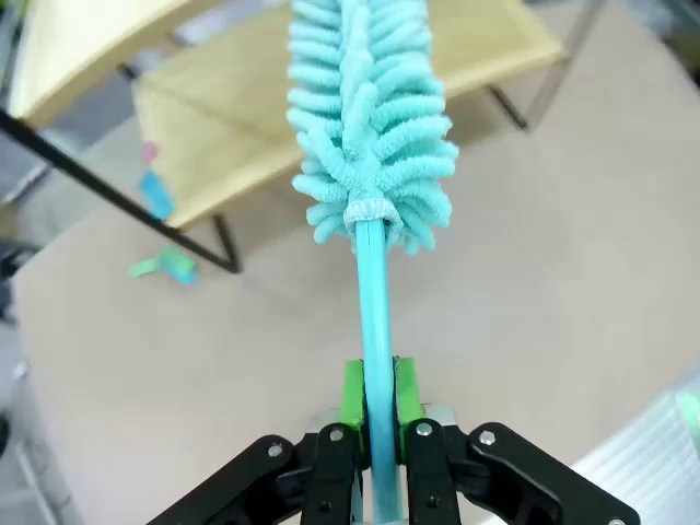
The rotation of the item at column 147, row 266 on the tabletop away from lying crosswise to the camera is 12 deg.
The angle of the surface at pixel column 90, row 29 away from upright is 89 deg.
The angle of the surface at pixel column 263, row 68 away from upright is 89 deg.
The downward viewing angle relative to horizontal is 76 deg.
